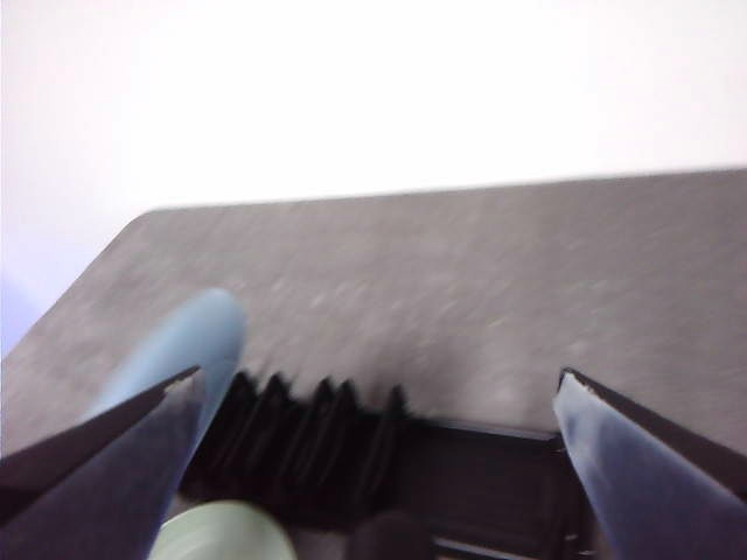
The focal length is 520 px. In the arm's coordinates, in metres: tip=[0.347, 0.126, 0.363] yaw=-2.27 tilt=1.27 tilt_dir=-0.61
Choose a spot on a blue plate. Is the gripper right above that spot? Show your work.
Blue plate: at (186, 338)
Where the gripper would land: below the picture
Error right in the picture ≈ -0.209 m
Error up in the picture ≈ 0.214 m
Picture right, in the arm's axes = (cos(yaw), sin(yaw)) = (cos(-2.27), sin(-2.27)) = (-0.644, -0.765)
Picture up, in the arm's axes = (-sin(yaw), cos(yaw)) = (0.765, -0.644)
Move = error right × picture right + error up × picture up = -0.209 × (-0.644, -0.765) + 0.214 × (0.765, -0.644) = (0.298, 0.022) m
New position = tip + move = (0.347, 0.126) + (0.298, 0.022) = (0.645, 0.148) m
Length of the move = √(0.298² + 0.022²) = 0.299 m
Lined up (within 0.02 m)? 0.299 ≥ 0.02, so no
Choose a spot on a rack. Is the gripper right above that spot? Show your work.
Rack: at (350, 443)
Where the gripper would land: below the picture
Error right in the picture ≈ -0.117 m
Error up in the picture ≈ 0.204 m
Picture right, in the arm's axes = (cos(yaw), sin(yaw)) = (cos(-2.27), sin(-2.27)) = (-0.644, -0.765)
Picture up, in the arm's axes = (-sin(yaw), cos(yaw)) = (0.765, -0.644)
Move = error right × picture right + error up × picture up = -0.117 × (-0.644, -0.765) + 0.204 × (0.765, -0.644) = (0.231, -0.042) m
New position = tip + move = (0.347, 0.126) + (0.231, -0.042) = (0.578, 0.084) m
Length of the move = √(0.231² + (-0.042)²) = 0.235 m
Lined up (within 0.02 m)? 0.235 ≥ 0.02, so no
